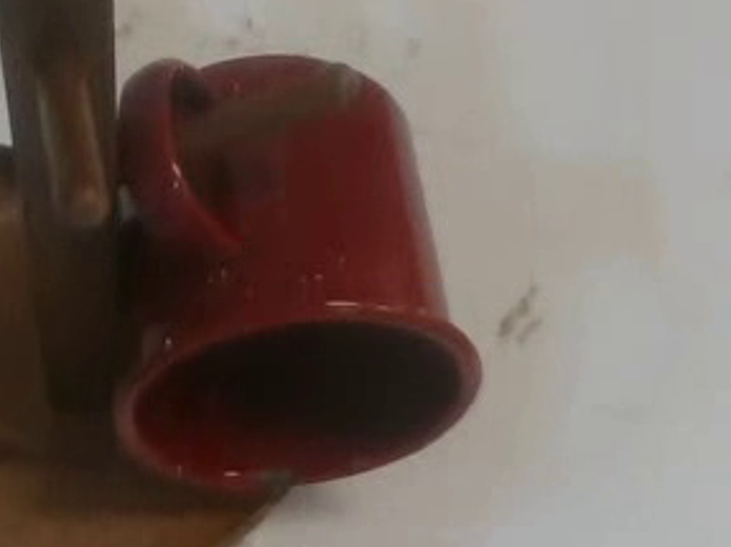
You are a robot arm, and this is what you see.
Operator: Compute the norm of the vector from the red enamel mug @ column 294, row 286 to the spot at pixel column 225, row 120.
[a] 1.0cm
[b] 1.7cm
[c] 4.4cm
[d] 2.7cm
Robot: [c]
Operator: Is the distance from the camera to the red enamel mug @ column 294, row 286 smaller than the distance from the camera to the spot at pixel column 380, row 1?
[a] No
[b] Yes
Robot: [b]
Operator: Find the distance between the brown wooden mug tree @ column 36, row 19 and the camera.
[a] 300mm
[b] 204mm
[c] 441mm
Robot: [a]
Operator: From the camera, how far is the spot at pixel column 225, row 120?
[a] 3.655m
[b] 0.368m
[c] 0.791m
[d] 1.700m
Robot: [b]
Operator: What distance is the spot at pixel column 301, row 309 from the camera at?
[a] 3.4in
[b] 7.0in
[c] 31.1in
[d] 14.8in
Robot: [d]
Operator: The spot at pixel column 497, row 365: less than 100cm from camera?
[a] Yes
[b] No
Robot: [a]
